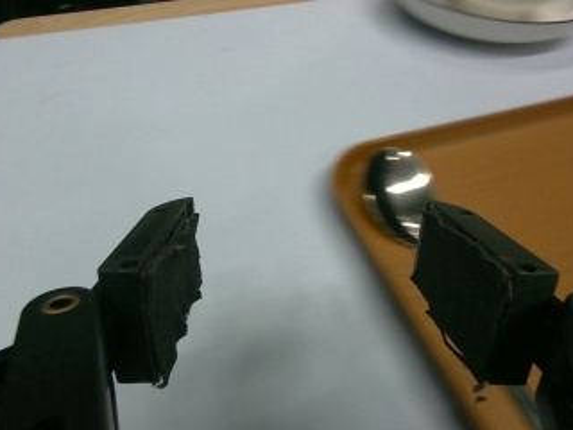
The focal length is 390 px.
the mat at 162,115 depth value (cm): 25.7
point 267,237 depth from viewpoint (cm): 19.3
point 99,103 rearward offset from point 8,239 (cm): 7.7
